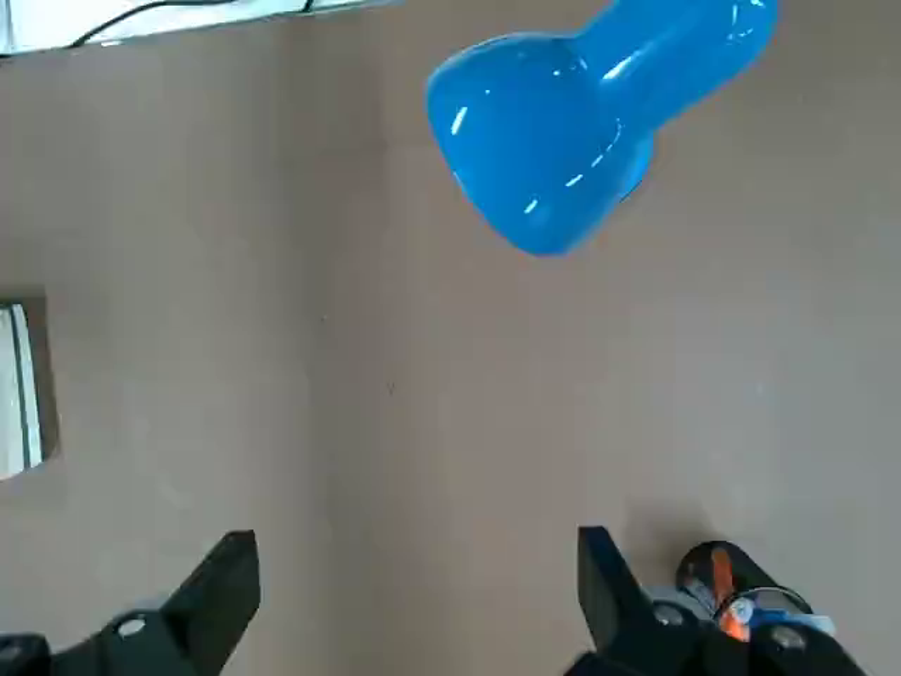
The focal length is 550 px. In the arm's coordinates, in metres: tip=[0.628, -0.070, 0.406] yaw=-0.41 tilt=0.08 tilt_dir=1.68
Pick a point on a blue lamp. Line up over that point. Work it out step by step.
Blue lamp: at (545, 120)
Going straight down, the gripper lands at: (461, 377)
Offset right in the picture ≈ 0.044 m
Offset up in the picture ≈ 0.140 m
Picture right, in the arm's axes = (cos(yaw), sin(yaw)) = (cos(-0.41), sin(-0.41)) = (0.917, -0.399)
Picture up, in the arm's axes = (-sin(yaw), cos(yaw)) = (0.399, 0.917)
Move = offset right * picture right + offset up * picture up = 0.044 * (0.917, -0.399) + 0.140 * (0.399, 0.917) = (0.096, 0.111) m
Goal = tip + move = (0.628, -0.070) + (0.096, 0.111) = (0.724, 0.041) m
Distance to move = sqrt(0.096^2 + 0.111^2) = 0.147 m
Lined up before moving (within 0.02 m)? 0.147 >= 0.02, so no
